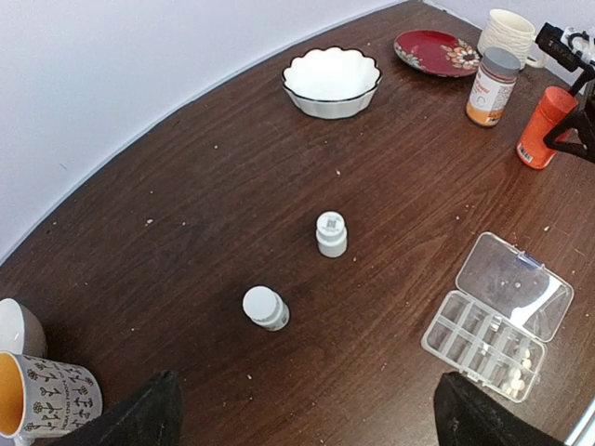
<question>What's the fingertip-to-target distance if the target is the orange bottle (centimetres)? Answer in a sentence.</question>
<answer>The gap from the gripper tips to the orange bottle is around 38.8 cm.</answer>
<question>Is the white scalloped bowl seen at (331, 84) inside 90 cm of the manipulator's finger tips? Yes or no?</question>
<answer>Yes</answer>
